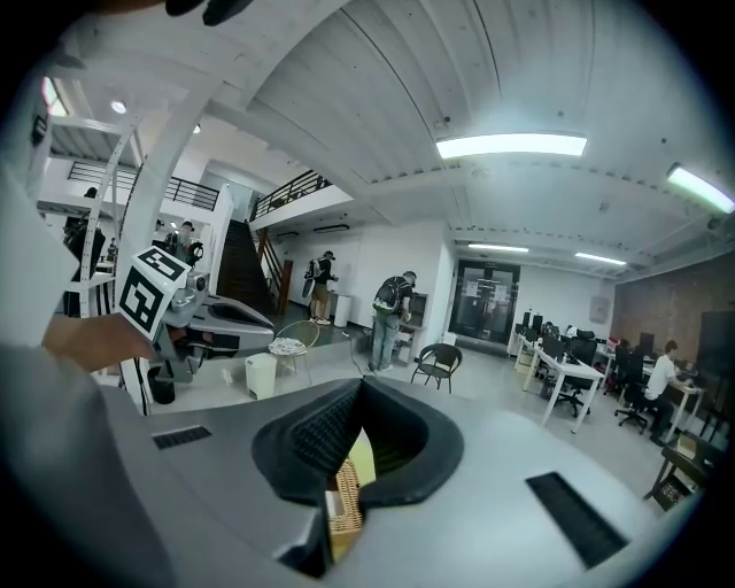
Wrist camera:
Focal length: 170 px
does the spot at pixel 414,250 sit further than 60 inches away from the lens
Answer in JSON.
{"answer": true}
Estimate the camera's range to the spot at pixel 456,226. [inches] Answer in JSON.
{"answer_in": 131.8}
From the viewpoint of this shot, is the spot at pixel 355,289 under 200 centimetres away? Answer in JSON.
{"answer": false}
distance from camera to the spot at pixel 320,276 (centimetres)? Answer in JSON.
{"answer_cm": 362.7}
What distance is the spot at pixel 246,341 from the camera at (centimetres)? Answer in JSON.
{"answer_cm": 18.9}
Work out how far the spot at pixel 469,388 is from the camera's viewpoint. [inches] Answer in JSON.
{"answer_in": 85.8}
